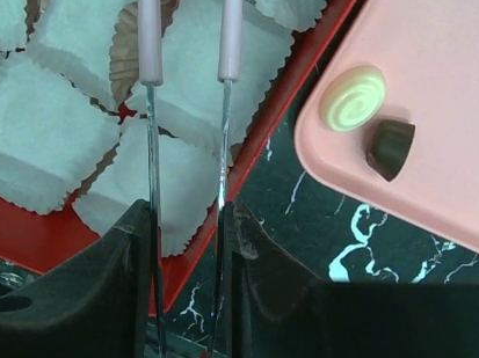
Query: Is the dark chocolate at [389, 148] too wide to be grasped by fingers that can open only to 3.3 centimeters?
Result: Nope.
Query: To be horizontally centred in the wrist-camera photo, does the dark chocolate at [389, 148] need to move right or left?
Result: Left.
